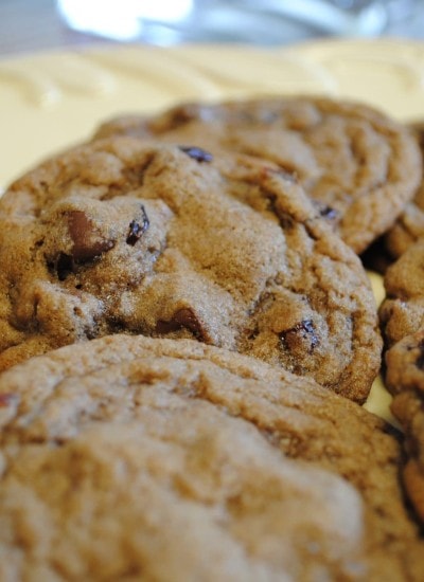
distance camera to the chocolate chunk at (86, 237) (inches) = 8
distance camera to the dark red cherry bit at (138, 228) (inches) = 8
